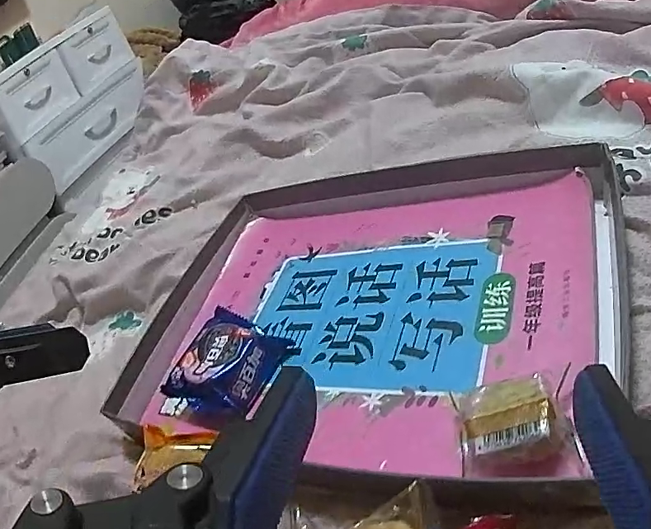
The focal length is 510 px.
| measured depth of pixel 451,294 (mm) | 290 |
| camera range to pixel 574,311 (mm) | 236 |
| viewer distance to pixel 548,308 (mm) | 247 |
